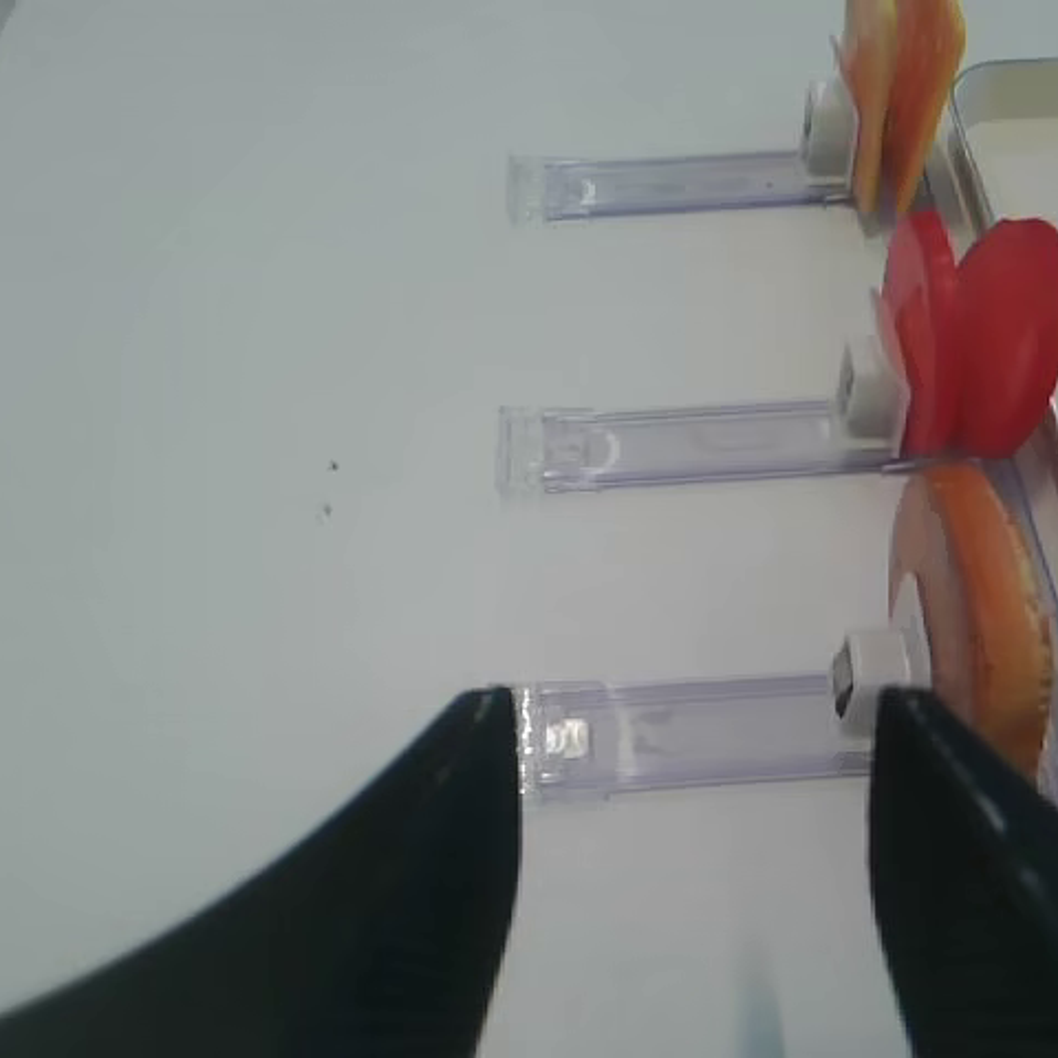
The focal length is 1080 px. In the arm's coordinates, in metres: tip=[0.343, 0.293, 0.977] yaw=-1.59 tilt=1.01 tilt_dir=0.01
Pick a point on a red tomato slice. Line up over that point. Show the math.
Red tomato slice: at (1017, 274)
Where the gripper would land: (725, 1050)
Gap right in the image ≈ 0.100 m
Gap up in the image ≈ 0.206 m
Image right, in the arm's axes = (cos(yaw), sin(yaw)) = (cos(-1.59), sin(-1.59)) = (-0.019, -1.000)
Image up, in the arm's axes = (-sin(yaw), cos(yaw)) = (1.000, -0.019)
Move = gap right · image right + gap up · image up = 0.100 · (-0.019, -1.000) + 0.206 · (1.000, -0.019) = (0.204, -0.104) m
Target = tip + move = (0.343, 0.293) + (0.204, -0.104) = (0.547, 0.189) m
Distance to move = √(0.204² + (-0.104)²) = 0.229 m
Lined up to begin with (within 0.02 m)? 0.229 ≥ 0.02, so no
